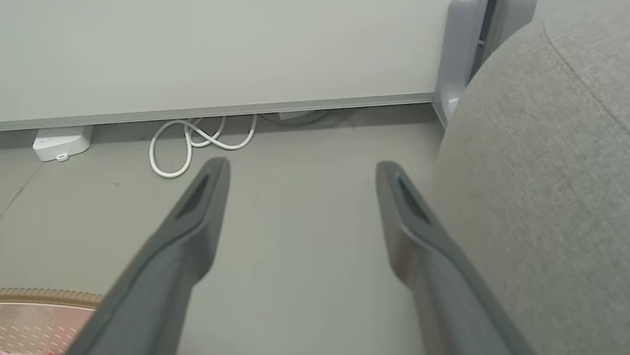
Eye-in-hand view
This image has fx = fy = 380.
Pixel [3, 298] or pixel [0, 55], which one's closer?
The closer one is pixel [3, 298].
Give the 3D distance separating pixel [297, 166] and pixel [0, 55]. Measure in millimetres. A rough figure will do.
About 508 millimeters, straight-line.
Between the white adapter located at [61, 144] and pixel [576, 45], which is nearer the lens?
Closer: pixel [576, 45]
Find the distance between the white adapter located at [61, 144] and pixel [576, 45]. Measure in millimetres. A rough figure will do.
About 778 millimeters, straight-line.
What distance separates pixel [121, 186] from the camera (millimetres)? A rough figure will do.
That's 623 millimeters.
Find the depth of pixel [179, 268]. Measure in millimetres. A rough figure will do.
Its depth is about 74 millimeters.
